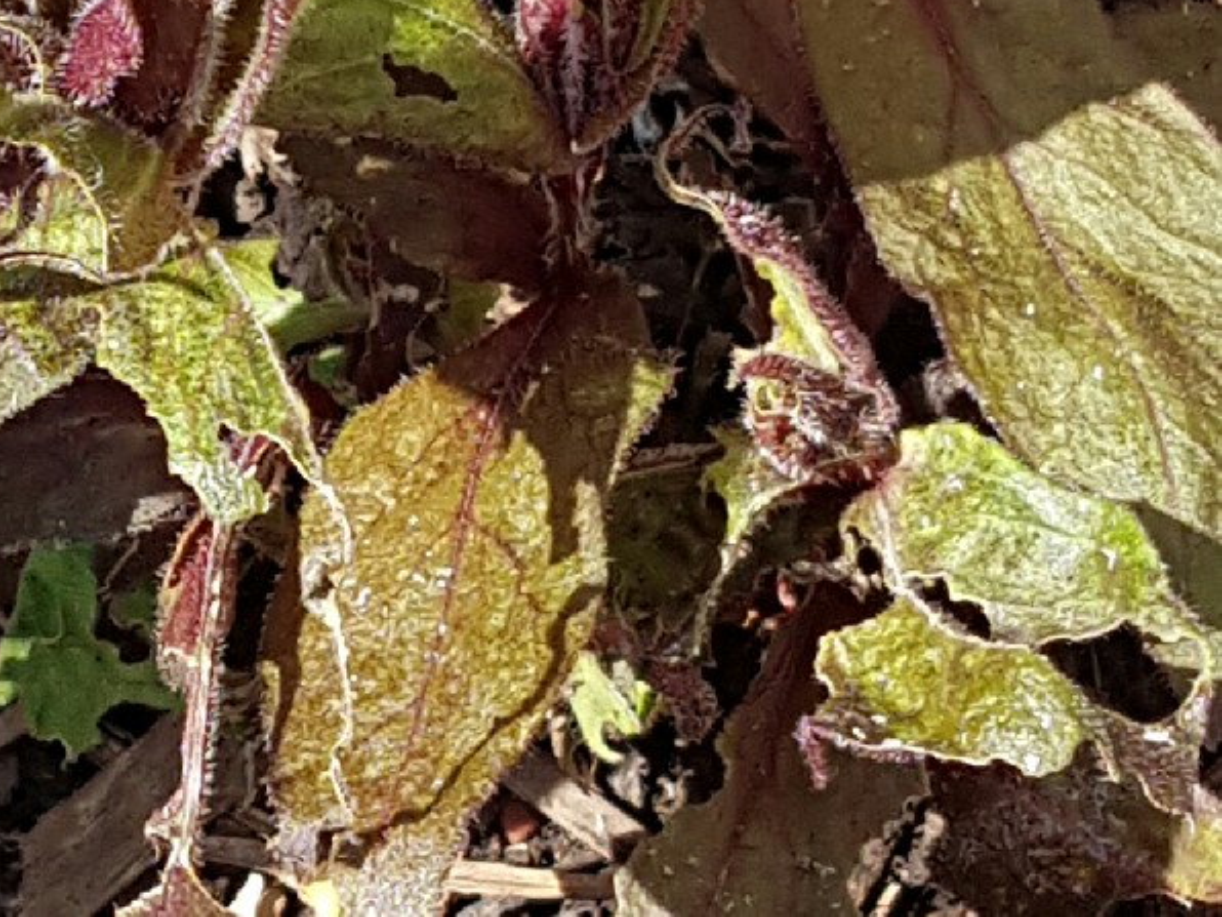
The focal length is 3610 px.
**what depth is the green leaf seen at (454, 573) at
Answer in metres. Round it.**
0.33 m.

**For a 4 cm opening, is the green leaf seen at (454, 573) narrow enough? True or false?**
True.

